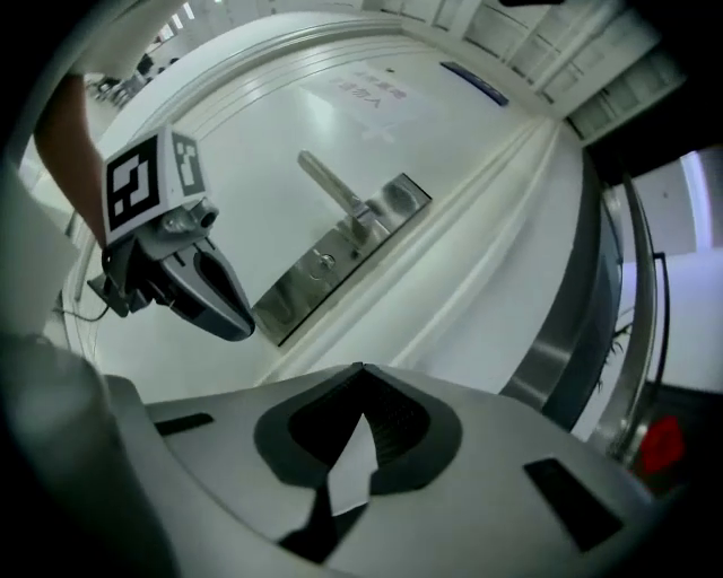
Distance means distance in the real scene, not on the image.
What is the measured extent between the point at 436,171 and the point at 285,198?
263 millimetres

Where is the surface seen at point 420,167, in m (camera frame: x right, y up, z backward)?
(0.099, 0.202, -0.257)

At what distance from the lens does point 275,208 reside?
0.238 m

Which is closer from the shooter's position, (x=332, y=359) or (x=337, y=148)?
(x=332, y=359)

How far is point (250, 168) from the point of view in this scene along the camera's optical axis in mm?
240

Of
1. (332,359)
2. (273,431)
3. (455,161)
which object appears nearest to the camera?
(273,431)

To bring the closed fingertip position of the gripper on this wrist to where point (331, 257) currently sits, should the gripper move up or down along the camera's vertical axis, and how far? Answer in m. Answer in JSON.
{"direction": "up", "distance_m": 0.087}

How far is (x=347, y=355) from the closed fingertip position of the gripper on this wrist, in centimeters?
9.1

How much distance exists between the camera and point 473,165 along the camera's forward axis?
10.50 inches

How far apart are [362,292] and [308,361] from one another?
0.355 feet

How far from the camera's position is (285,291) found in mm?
223

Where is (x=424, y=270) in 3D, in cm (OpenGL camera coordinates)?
(7.4, 1.6, -20.4)

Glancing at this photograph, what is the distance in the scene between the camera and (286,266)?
0.233 metres

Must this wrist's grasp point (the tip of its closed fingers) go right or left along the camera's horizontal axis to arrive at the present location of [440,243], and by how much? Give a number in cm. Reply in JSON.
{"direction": "right", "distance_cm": 10.6}

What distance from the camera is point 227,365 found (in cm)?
21.3

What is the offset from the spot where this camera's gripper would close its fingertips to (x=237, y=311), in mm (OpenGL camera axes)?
(-110, 27, -29)

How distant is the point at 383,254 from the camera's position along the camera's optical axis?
0.230 metres

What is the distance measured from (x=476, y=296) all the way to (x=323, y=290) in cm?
21.1

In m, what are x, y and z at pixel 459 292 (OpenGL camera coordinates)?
(0.116, -0.012, -0.191)

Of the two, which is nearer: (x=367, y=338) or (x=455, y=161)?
(x=367, y=338)

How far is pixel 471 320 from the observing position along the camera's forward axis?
211mm

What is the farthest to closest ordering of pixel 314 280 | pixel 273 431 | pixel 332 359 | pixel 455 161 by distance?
pixel 455 161, pixel 314 280, pixel 332 359, pixel 273 431

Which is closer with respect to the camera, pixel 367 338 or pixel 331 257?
pixel 367 338

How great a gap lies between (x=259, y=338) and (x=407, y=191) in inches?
12.52

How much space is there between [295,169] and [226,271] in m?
0.208

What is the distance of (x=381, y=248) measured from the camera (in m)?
0.232

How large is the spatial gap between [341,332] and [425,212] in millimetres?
212
